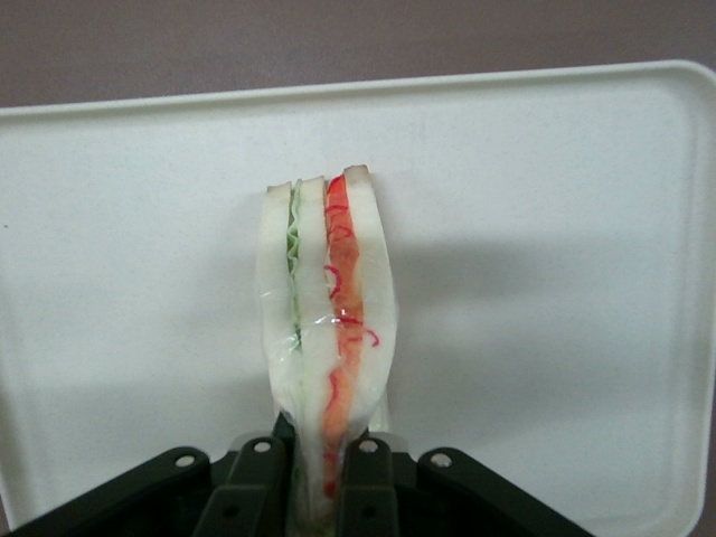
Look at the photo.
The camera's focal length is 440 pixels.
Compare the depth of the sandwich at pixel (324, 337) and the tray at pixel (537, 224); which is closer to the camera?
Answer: The sandwich.
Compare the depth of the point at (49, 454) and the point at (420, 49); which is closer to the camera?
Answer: The point at (420, 49).
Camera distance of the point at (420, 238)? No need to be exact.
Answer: About 22 cm.
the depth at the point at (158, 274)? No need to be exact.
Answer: About 22 cm.
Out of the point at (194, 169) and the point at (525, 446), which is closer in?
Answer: The point at (194, 169).
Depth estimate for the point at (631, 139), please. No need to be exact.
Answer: About 21 cm.
